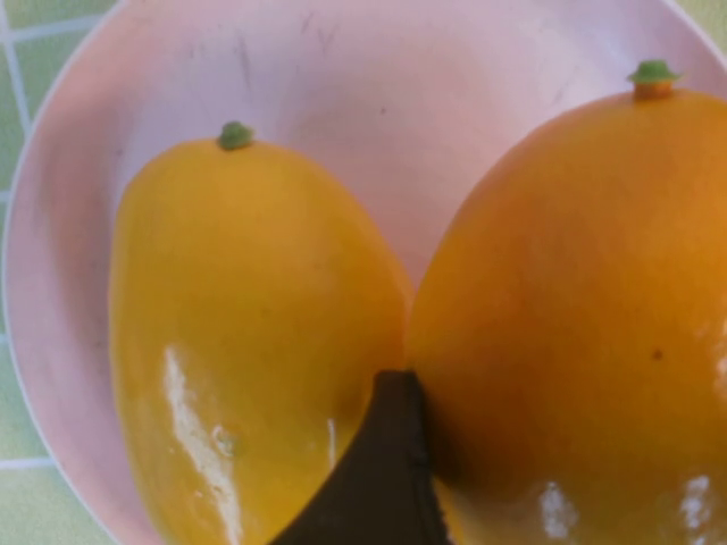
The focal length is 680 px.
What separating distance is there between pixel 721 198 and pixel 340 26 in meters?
0.111

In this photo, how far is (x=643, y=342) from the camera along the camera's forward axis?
0.272 feet

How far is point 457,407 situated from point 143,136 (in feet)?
0.403

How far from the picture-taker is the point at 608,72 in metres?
0.161

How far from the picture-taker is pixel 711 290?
8.2 centimetres

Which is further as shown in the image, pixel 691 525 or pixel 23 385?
pixel 23 385

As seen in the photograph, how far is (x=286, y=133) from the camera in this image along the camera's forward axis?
0.582 feet

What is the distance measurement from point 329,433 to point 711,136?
0.266ft

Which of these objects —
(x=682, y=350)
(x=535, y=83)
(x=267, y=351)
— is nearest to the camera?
(x=682, y=350)

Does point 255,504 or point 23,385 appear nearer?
point 255,504

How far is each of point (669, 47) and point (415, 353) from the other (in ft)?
0.317

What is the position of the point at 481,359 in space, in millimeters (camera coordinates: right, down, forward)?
(17, 11, 94)

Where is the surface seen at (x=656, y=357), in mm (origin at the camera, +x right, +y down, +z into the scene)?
(35, 9, 83)

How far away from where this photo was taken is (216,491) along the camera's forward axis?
135 mm

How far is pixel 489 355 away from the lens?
0.093m

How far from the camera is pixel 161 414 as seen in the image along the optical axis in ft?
0.438

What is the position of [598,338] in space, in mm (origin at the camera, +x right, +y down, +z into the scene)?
(29, 7, 85)

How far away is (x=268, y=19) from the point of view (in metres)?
0.169

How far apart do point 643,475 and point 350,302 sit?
0.204ft

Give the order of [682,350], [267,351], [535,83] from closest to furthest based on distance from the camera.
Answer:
1. [682,350]
2. [267,351]
3. [535,83]

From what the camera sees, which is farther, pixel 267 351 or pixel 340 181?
pixel 340 181

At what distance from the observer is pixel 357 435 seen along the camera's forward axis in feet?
0.295

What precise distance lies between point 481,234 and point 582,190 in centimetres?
1.5
